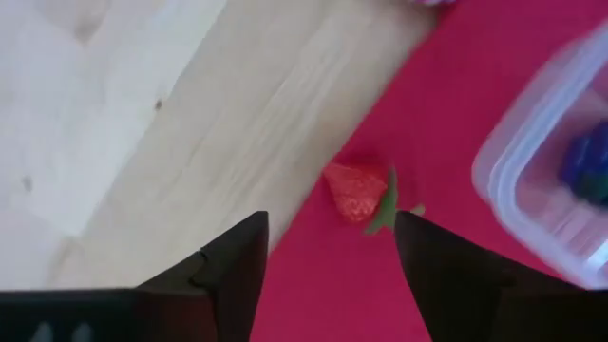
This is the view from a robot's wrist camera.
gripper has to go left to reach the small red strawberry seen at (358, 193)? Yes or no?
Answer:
No.
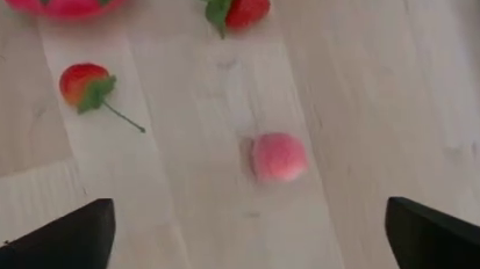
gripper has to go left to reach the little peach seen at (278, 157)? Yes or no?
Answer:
No.
